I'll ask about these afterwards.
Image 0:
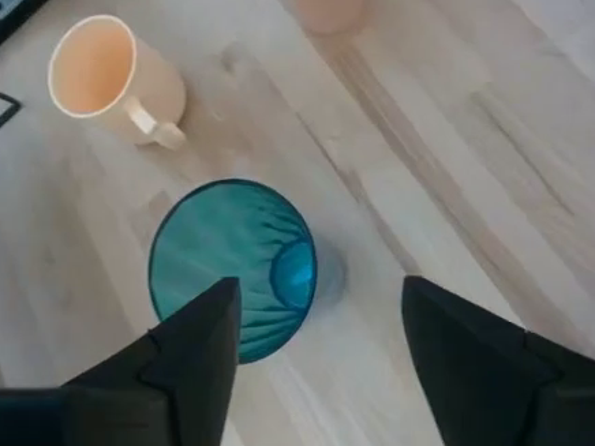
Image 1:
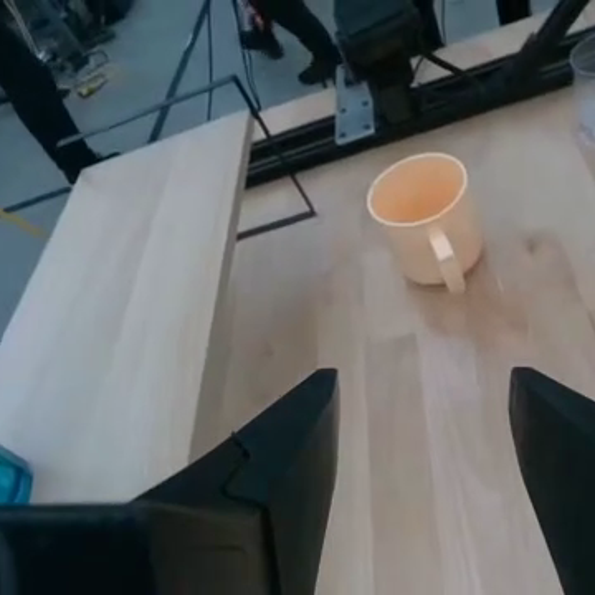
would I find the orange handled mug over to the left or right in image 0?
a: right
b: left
b

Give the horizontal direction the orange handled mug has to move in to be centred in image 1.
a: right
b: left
b

